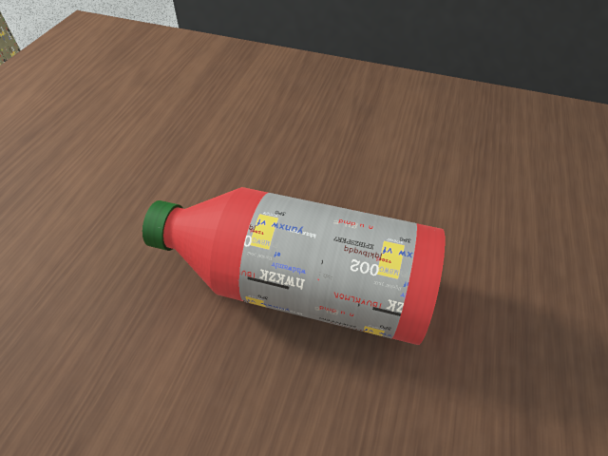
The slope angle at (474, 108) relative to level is 0 degrees.
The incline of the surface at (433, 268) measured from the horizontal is 19 degrees.
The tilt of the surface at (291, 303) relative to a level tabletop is 86 degrees.
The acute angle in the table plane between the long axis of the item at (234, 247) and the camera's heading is 76 degrees.
